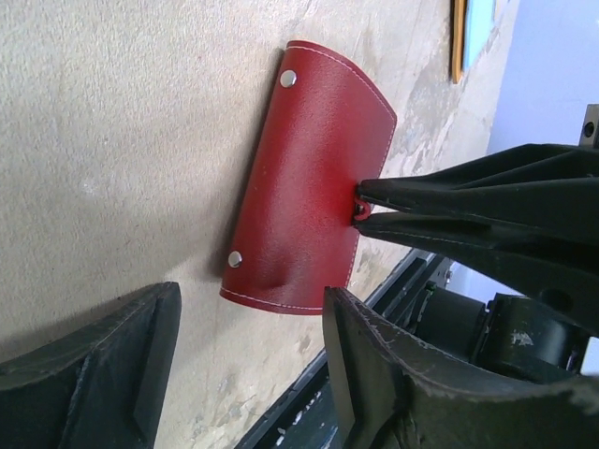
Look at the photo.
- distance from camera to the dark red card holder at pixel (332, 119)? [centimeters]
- Approx. 16.1cm.
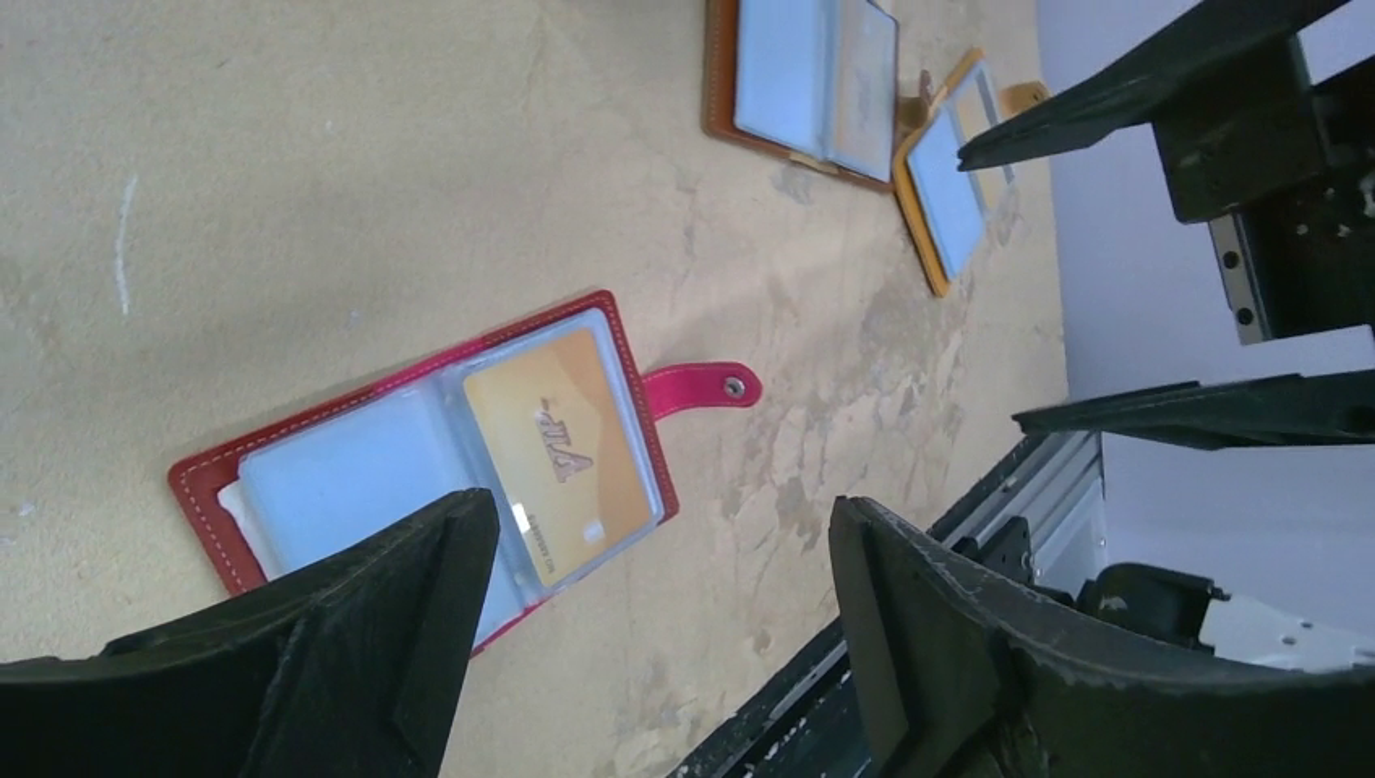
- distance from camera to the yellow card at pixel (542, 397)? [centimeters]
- Approx. 25.5cm.
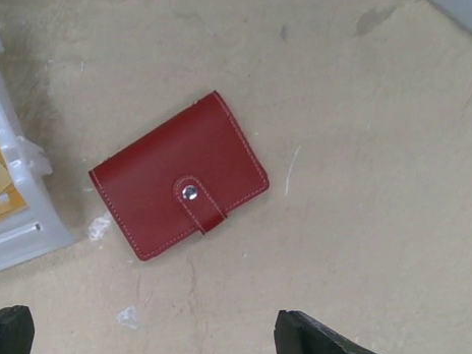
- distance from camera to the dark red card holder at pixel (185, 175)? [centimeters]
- Approx. 29.4cm.
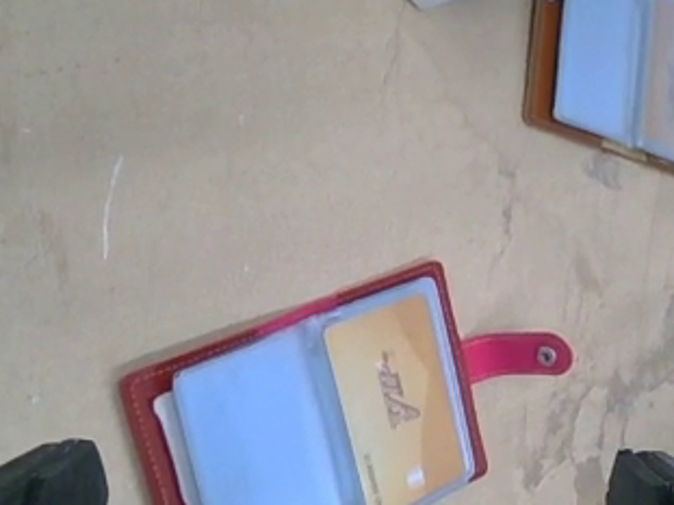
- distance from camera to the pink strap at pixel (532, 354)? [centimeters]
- Approx. 42.9cm.
